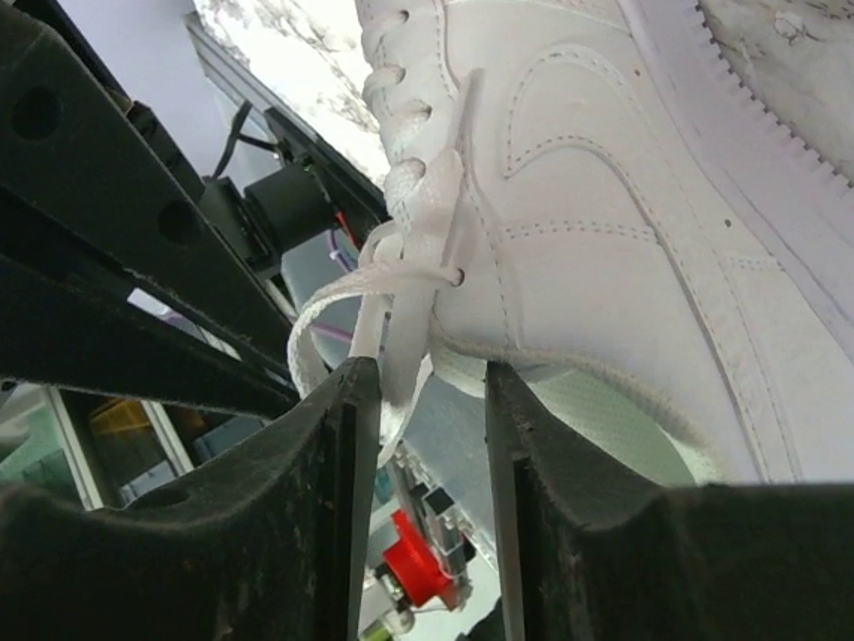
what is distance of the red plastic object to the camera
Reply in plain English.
Its depth is about 109.1 centimetres.

